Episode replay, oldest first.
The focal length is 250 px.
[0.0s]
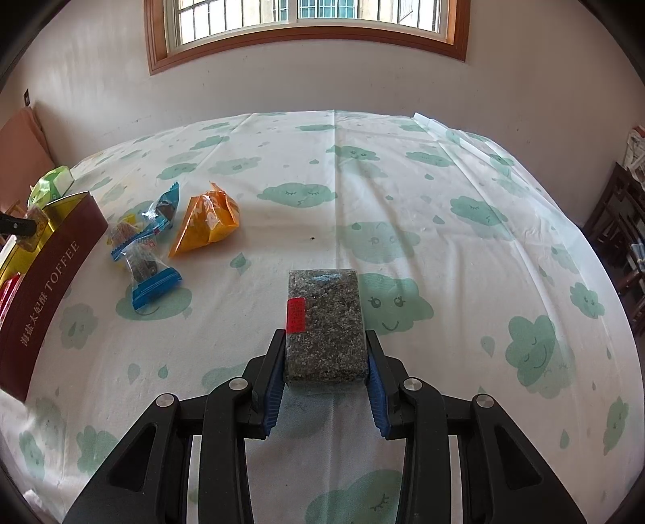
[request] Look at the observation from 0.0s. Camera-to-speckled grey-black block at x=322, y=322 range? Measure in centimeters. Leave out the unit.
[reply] 10.8
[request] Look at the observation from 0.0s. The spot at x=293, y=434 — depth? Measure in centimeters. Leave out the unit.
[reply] 9.8
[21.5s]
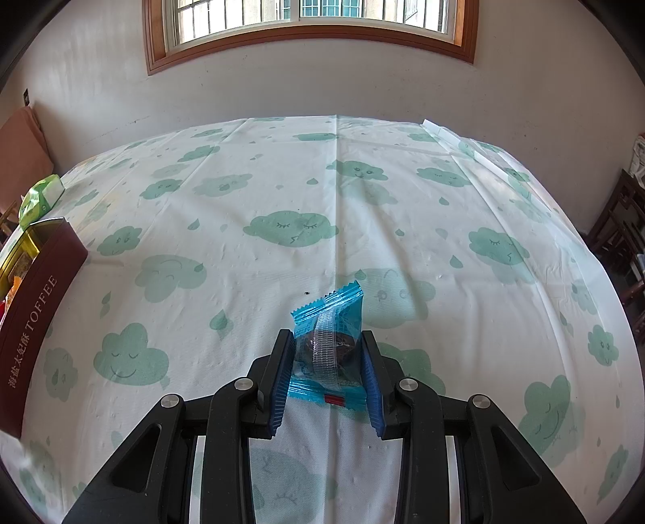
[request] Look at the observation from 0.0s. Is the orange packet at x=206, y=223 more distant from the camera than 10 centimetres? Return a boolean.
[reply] true
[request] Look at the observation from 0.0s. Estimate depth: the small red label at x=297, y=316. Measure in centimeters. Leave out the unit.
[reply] 11.1
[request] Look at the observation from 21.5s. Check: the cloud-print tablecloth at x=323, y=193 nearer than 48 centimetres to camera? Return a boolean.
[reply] true
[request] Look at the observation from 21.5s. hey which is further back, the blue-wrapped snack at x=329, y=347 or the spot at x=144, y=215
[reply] spot at x=144, y=215
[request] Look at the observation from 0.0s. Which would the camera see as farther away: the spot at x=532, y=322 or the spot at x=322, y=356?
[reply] spot at x=532, y=322
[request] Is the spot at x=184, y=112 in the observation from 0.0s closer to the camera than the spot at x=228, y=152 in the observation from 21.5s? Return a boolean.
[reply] false
